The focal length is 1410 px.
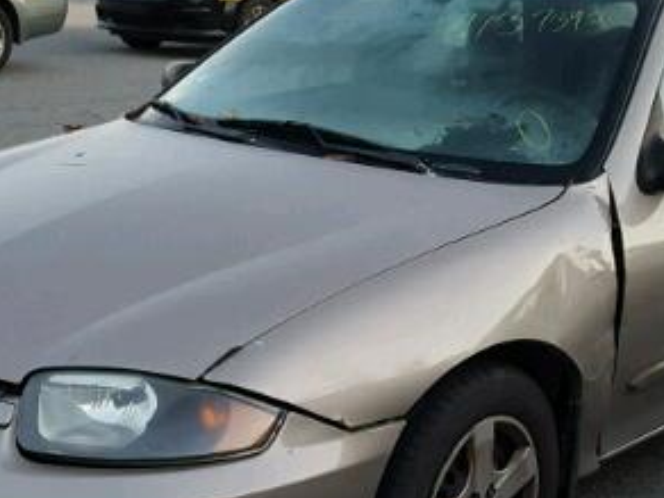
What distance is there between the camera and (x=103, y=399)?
8.53 feet

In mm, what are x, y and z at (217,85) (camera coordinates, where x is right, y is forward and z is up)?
(-339, 4173, 483)

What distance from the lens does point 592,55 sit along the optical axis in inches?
146

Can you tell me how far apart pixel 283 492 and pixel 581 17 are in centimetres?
183

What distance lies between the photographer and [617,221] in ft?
11.1

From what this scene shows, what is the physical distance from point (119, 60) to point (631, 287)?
459 inches

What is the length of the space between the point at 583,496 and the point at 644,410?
1.52ft

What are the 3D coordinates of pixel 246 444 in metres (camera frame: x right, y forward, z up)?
(-0.16, 2.56, -0.36)

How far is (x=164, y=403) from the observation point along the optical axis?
2.58 meters

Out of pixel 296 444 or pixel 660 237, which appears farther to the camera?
pixel 660 237

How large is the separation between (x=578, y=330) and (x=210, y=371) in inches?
39.9

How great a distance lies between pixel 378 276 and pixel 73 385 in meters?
0.67

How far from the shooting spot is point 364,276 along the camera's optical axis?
9.43 ft

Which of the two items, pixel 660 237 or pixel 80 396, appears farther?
pixel 660 237

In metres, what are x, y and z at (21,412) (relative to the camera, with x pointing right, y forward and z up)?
(-0.57, 2.59, -0.30)

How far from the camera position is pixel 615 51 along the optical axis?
3708mm

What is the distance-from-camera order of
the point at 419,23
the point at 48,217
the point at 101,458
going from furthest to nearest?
the point at 419,23, the point at 48,217, the point at 101,458

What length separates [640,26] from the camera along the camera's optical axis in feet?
12.3

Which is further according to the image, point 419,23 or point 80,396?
point 419,23

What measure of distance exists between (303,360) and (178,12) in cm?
1216

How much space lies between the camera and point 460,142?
357 centimetres

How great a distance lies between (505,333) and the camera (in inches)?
118

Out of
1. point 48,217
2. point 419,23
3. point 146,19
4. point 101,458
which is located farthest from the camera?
point 146,19
